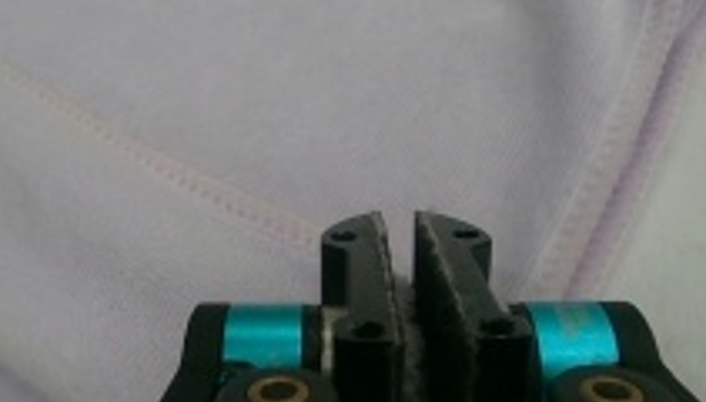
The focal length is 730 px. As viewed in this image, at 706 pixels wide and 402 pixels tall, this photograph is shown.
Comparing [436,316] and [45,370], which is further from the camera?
[45,370]

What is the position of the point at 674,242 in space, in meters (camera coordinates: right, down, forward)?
(0.056, 0.007, 0.129)

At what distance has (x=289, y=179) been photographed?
14.0cm

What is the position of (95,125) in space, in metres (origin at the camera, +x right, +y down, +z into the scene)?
(-0.055, -0.016, 0.155)

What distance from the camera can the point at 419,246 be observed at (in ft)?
0.342

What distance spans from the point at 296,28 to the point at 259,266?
7.2 centimetres

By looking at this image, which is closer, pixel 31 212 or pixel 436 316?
pixel 436 316

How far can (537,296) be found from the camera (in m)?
0.107

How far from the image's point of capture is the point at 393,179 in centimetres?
14.4

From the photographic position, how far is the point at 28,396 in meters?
0.120

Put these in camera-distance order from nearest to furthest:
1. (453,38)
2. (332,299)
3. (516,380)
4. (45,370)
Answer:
(516,380) < (332,299) < (45,370) < (453,38)

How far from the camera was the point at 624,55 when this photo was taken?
0.141 meters

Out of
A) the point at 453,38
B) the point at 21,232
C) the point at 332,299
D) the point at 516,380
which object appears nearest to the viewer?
the point at 516,380

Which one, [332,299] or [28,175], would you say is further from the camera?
[28,175]

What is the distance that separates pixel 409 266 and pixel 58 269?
6.4 cm

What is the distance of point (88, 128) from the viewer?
0.154 m

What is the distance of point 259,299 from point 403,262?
0.95 inches

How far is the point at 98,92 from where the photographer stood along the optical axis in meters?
0.167

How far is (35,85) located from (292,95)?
0.197 ft

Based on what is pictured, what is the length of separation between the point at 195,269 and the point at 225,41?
0.069m

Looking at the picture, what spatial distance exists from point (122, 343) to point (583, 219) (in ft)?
0.263

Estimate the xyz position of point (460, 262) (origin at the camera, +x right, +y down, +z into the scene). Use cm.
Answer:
(1.3, 0.8, 9.1)

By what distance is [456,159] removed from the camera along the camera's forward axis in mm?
144
